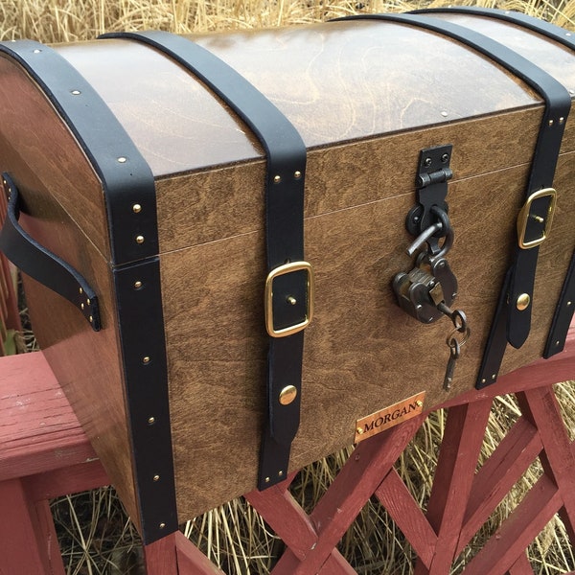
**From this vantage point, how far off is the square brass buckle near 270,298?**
approximately 66.7 centimeters

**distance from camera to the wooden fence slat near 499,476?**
approximately 101.9 centimeters

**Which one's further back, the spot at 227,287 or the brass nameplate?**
the brass nameplate

